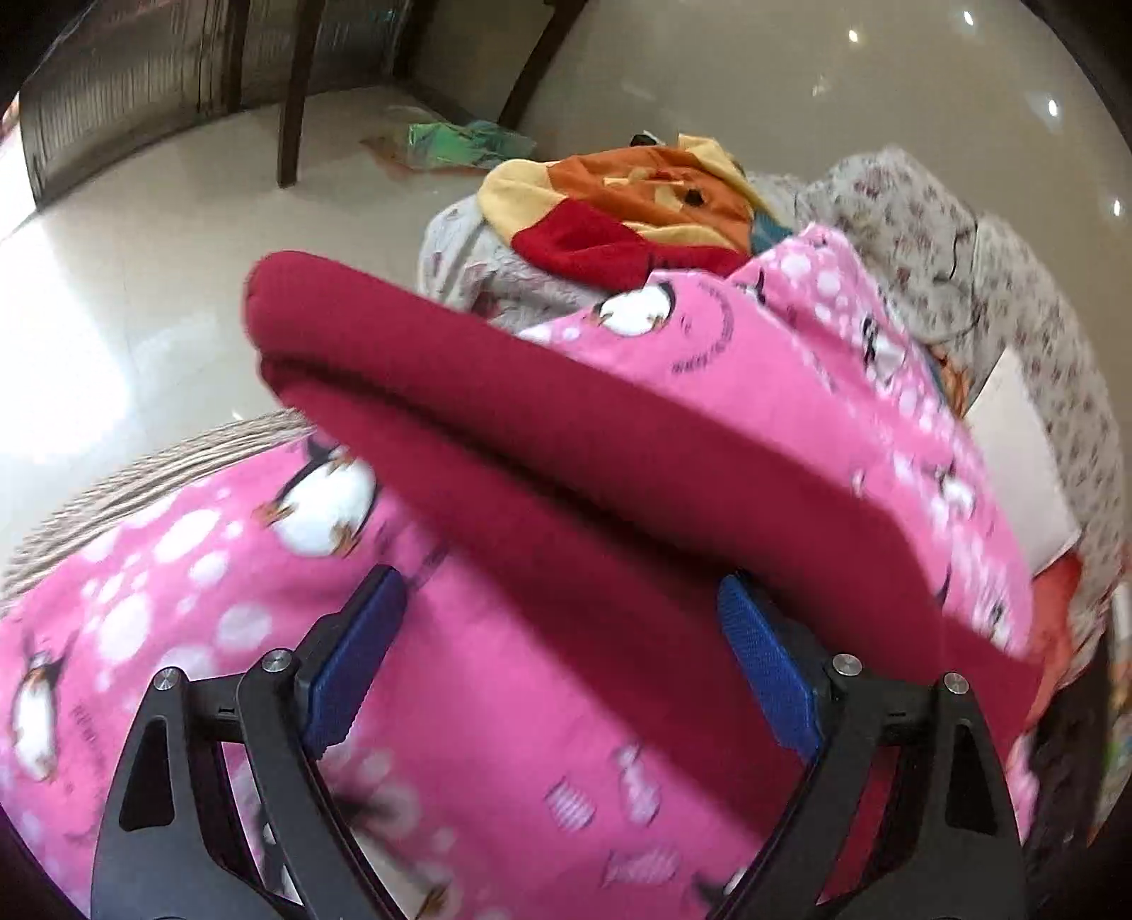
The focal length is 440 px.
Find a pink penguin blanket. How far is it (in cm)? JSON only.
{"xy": [489, 771], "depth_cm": 8.0}
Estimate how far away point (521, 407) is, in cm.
10.0
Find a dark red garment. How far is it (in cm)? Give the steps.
Position in the image: (607, 506)
Endpoints: (529, 619), (715, 421)
Size in pixels = √((715 − 529)² + (619 − 421)²) = 272 px
Real size ≈ 6.5 cm
Distance = focal length × real size / size in pixels = 440 × 6.5 / 272 = 10.5 cm
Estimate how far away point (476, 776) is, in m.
0.079
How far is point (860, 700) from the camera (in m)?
0.054
